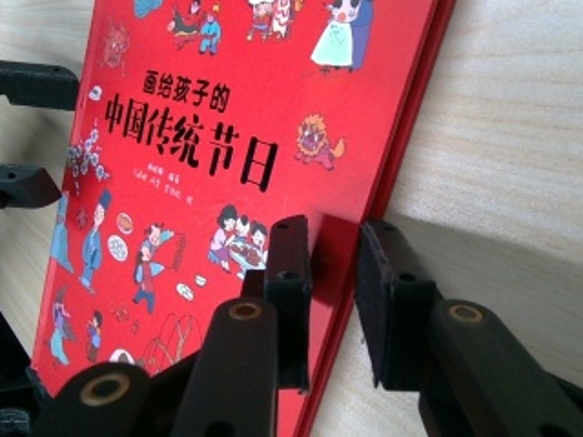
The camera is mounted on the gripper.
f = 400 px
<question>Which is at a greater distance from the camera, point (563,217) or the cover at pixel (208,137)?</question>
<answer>cover at pixel (208,137)</answer>
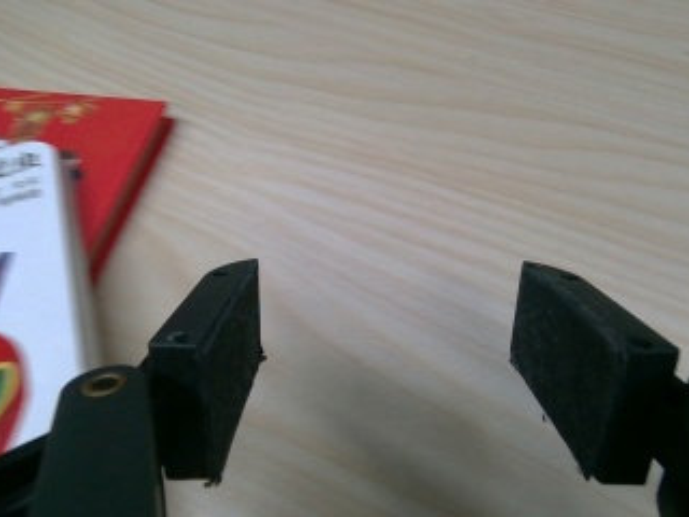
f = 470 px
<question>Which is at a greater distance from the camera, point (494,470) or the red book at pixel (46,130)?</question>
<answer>red book at pixel (46,130)</answer>
